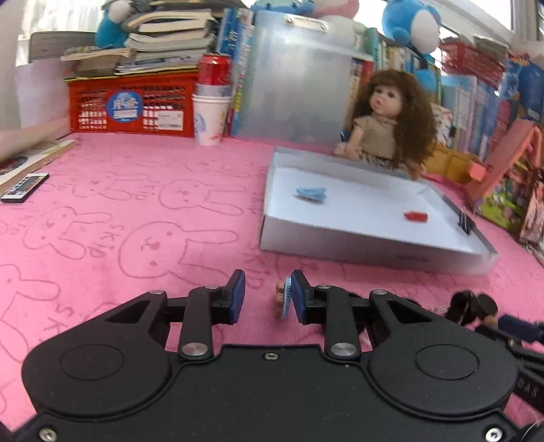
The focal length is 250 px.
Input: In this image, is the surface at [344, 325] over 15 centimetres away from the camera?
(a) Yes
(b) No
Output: b
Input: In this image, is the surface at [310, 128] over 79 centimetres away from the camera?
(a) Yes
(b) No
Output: b
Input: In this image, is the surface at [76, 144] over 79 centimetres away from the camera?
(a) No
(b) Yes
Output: a
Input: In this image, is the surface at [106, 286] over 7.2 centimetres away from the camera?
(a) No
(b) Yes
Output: b
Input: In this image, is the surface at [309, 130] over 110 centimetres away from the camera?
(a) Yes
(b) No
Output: b
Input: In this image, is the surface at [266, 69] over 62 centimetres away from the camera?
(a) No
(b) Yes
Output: a
